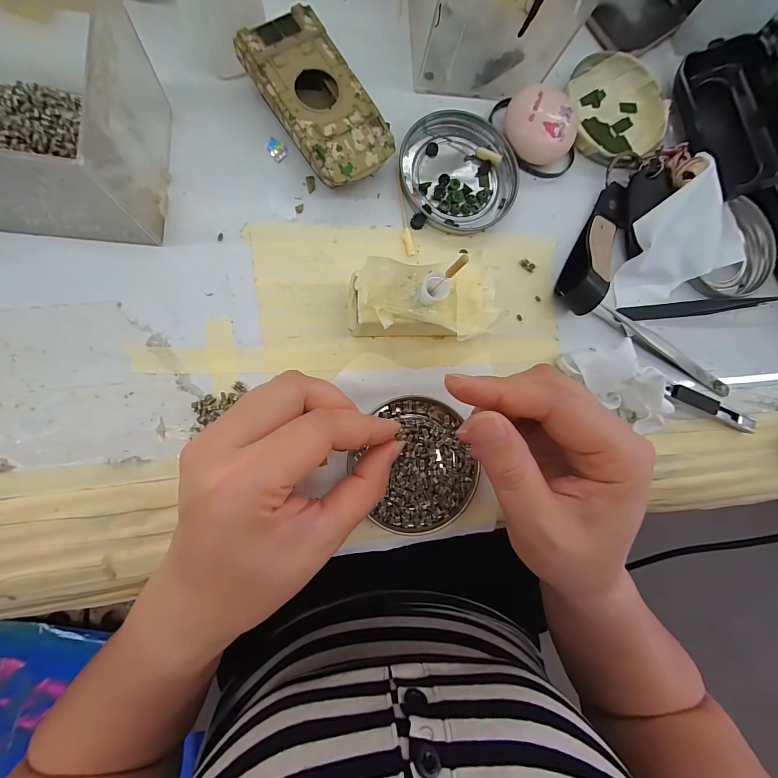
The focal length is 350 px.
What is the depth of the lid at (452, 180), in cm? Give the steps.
Edges: (459, 109), (459, 234)
True size across the view ≈ 8.2 cm
Size in the image = 234 - 109 = 125 px
Depth = focal length * true size / size in the image = 350 * 8.2 / 125 = 23.0 cm
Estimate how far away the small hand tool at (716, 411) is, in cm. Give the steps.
Edges: (665, 386), (755, 428)
True size across the view ≈ 6.9 cm
Size in the image = sqrt((755 - 665)^2 + (428 - 386)^2) = 99 px
Depth = focal length * true size / size in the image = 350 * 6.9 / 99 = 24.4 cm
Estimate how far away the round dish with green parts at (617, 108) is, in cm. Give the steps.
Edges: (606, 51), (606, 166)
True size across the view ≈ 8.3 cm
Size in the image = 166 - 51 = 115 px
Depth = focal length * true size / size in the image = 350 * 8.3 / 115 = 25.3 cm
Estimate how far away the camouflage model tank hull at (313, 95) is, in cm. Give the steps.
Edges: (265, 21), (367, 176)
True size across the view ≈ 11.1 cm
Size in the image = sqrt((367 - 265)^2 + (176 - 21)^2) = 186 px
Depth = focal length * true size / size in the image = 350 * 11.1 / 186 = 20.9 cm
